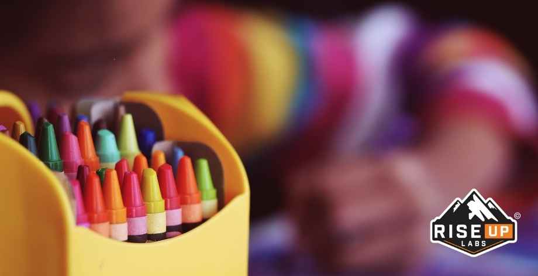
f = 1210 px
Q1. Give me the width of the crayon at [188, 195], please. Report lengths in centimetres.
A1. Approximately 0.8 cm.

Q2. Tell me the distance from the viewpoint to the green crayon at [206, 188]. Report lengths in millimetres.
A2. About 489 mm from the camera.

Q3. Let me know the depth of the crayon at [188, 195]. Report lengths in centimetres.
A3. Close to 47.9 cm.

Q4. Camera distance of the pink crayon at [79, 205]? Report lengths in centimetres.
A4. 43.9 cm, roughly.

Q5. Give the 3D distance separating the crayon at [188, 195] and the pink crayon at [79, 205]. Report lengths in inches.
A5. Just about 2.1 in.

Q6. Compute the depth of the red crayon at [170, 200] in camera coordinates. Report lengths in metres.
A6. It's roughly 0.471 m from the lens.

